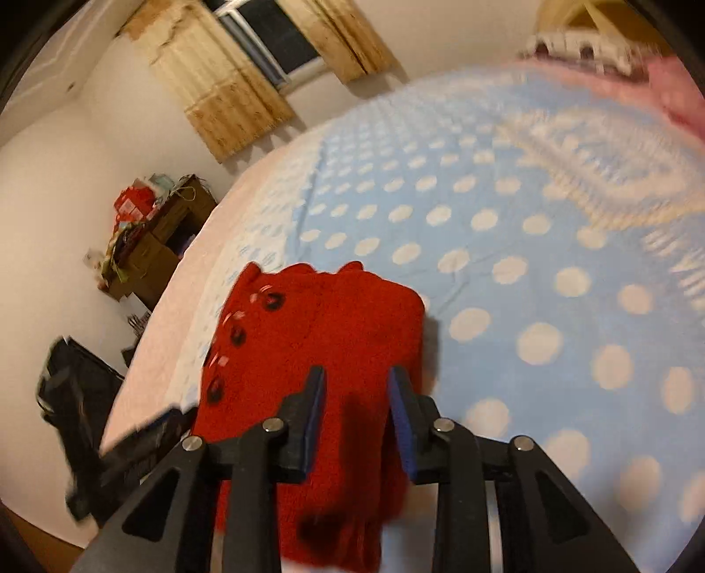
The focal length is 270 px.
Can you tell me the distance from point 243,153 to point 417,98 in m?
1.866

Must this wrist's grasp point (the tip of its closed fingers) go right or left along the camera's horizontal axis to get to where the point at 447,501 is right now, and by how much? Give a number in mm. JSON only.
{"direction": "right", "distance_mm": 20}

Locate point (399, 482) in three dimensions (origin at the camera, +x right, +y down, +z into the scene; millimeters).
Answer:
(26, 107, 134)

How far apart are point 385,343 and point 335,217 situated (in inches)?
10.85

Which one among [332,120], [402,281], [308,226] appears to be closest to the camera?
[402,281]

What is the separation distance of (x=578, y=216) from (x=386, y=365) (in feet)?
0.760

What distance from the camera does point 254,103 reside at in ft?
5.116

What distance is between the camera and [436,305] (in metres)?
0.218

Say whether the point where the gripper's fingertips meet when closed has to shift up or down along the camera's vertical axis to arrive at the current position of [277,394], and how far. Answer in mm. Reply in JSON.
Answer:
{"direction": "down", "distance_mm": 27}

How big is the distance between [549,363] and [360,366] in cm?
12.4

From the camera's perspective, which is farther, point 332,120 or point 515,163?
point 332,120

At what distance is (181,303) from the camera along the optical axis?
528mm

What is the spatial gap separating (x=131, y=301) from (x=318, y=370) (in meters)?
2.216

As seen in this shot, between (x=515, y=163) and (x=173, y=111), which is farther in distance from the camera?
(x=173, y=111)

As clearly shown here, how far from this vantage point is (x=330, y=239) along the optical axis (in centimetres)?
36.5

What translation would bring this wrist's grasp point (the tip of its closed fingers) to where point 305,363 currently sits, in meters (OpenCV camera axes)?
(-0.036, 0.005, 0.053)

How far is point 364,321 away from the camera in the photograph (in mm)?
188

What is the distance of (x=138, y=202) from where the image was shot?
1.680 meters

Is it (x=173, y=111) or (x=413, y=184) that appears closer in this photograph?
(x=413, y=184)

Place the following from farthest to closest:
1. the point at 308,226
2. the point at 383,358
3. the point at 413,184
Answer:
the point at 308,226 → the point at 413,184 → the point at 383,358

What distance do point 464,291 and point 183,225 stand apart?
244.7 cm

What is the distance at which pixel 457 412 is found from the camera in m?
0.156

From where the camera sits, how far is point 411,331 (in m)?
0.176

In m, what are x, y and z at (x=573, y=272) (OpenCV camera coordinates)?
(0.173, -0.024, 0.161)

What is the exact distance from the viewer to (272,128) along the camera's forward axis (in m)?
1.753

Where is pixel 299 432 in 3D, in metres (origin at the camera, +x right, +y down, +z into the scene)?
(-0.017, 0.041, 0.077)

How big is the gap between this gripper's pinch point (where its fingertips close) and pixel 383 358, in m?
0.041
